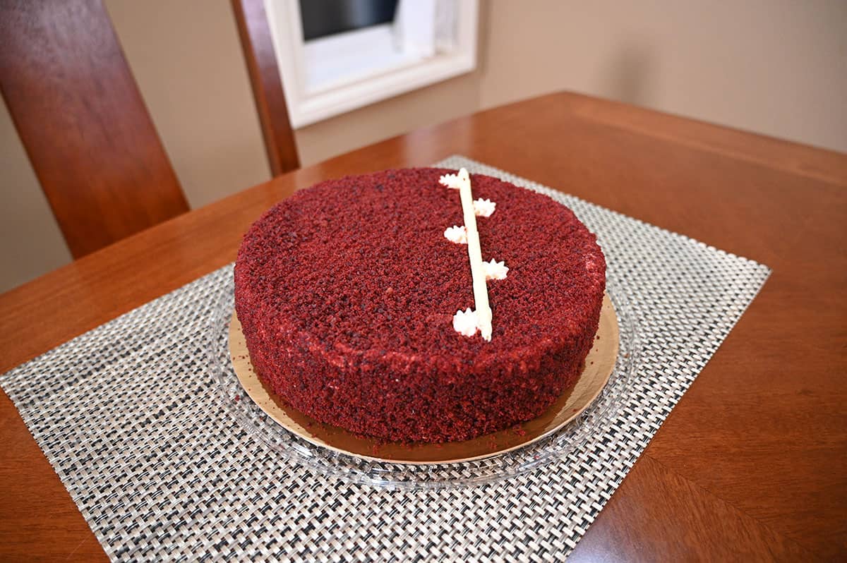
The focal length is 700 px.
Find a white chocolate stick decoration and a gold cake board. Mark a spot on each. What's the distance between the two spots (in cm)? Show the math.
White chocolate stick decoration: at (473, 251), depth ≈ 44.1 cm
Gold cake board: at (436, 450), depth ≈ 40.6 cm
Gap in the image plane ≈ 11.9 cm
Depth gap = 44.1 - 40.6 = 3.5 cm
Distance = √(gap in the image plane² + depth gap²) = √(11.9² + 3.5²) = 12.4 cm
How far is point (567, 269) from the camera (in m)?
0.452
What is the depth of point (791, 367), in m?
0.458
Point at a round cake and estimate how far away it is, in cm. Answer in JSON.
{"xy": [402, 303], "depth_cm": 41.9}
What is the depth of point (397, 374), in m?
0.390
